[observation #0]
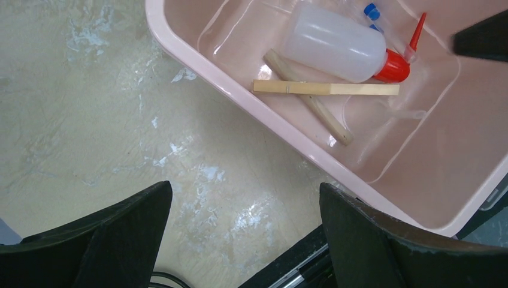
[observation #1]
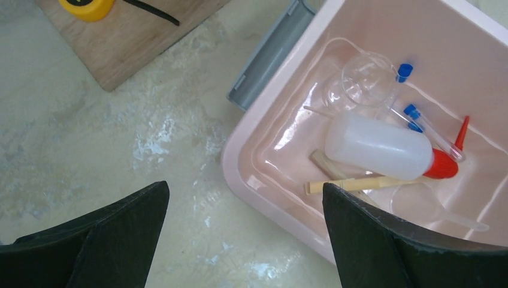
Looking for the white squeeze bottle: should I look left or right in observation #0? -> right
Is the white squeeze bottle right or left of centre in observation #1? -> right
